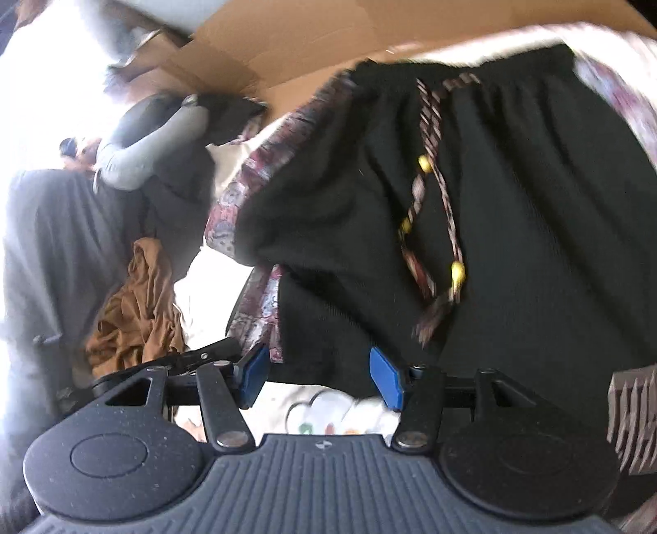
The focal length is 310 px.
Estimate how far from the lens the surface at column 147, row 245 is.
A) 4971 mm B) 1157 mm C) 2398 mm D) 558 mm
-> D
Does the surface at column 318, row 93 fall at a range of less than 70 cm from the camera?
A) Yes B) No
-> A
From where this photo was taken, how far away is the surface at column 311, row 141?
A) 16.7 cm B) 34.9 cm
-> B
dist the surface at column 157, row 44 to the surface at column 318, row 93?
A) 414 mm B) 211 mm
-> A
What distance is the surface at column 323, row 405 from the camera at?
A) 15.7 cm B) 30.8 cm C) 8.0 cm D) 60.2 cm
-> B
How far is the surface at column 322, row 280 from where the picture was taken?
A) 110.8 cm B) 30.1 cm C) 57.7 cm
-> B
